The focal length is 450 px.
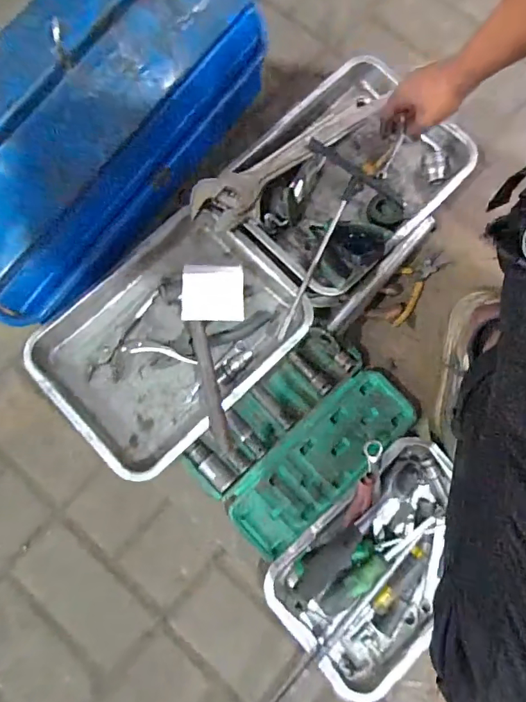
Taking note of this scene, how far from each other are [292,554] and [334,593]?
6.9 cm

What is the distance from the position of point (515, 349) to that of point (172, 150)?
0.50 meters

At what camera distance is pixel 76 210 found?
587mm

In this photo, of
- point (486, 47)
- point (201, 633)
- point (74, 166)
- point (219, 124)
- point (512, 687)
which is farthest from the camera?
point (219, 124)

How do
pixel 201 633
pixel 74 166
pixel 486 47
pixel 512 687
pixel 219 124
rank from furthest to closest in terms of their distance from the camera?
pixel 219 124
pixel 201 633
pixel 74 166
pixel 486 47
pixel 512 687

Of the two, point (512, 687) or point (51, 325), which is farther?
point (51, 325)

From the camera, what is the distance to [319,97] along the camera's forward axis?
2.371ft

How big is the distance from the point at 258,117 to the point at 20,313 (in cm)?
49.0

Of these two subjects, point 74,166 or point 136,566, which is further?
point 136,566

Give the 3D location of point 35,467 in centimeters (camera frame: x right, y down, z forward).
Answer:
(-33.1, 16.9, 65.6)

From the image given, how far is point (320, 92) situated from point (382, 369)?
1.483 ft

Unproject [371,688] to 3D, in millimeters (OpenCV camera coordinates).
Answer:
(138, 427, 571)

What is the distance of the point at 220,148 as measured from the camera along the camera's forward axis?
72.6 cm

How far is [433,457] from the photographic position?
0.62 metres

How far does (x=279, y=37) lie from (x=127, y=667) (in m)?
1.04

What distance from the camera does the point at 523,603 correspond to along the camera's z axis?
324 millimetres

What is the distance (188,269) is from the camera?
65.6 centimetres

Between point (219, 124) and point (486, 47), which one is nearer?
point (486, 47)

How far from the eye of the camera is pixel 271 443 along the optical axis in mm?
635

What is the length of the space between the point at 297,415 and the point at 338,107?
502mm

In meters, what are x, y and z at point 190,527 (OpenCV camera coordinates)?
(-0.102, 0.246, 0.628)

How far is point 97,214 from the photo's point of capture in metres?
0.61

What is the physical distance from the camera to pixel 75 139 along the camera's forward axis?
1.781ft
